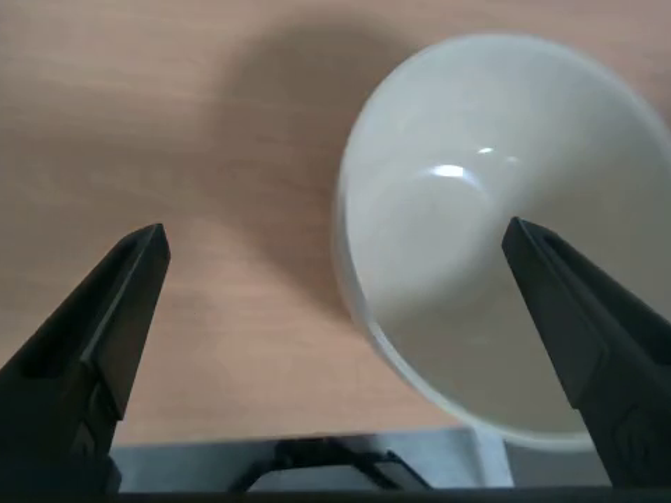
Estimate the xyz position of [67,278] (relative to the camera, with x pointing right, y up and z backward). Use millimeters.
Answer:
(-112, -11, -182)

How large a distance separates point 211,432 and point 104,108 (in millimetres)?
146

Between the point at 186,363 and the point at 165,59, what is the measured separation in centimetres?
13.3

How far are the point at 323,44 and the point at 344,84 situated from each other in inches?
0.85

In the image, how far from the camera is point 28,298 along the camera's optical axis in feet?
0.581

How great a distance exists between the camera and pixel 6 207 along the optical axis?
17.7cm

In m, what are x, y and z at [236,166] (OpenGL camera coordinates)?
(-0.045, 0.038, -0.202)

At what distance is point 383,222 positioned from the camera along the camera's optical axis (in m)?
0.210

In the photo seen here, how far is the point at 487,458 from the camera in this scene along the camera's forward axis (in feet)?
3.379

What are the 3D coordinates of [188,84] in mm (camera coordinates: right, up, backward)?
(-66, 74, -198)

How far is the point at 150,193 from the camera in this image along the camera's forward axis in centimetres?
19.2

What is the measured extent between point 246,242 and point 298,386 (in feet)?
0.223

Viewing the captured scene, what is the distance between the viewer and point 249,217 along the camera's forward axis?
0.202 metres

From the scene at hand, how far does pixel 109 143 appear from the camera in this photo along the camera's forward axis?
0.618 feet

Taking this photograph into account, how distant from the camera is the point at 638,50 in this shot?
0.876 feet

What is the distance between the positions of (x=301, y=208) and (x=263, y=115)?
0.151 feet

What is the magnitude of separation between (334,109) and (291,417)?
14.2 centimetres

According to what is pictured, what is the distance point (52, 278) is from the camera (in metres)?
0.180
